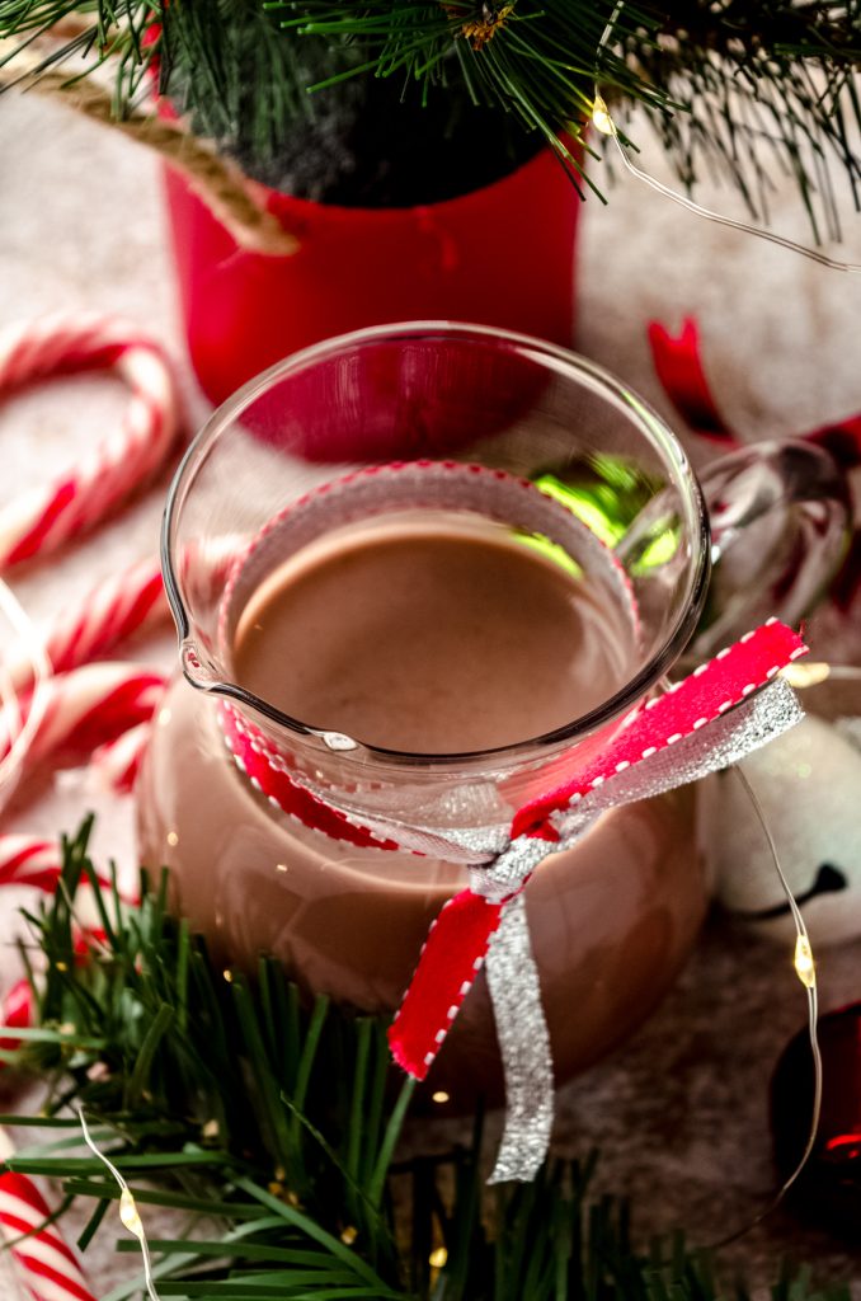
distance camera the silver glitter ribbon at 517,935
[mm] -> 354 millimeters.
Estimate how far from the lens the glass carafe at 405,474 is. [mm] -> 393 millimeters.
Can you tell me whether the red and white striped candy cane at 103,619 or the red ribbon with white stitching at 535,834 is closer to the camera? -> The red ribbon with white stitching.
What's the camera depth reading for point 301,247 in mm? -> 429 millimeters.
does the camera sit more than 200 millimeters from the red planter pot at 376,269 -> Yes.
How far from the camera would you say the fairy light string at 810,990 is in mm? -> 357 millimeters.
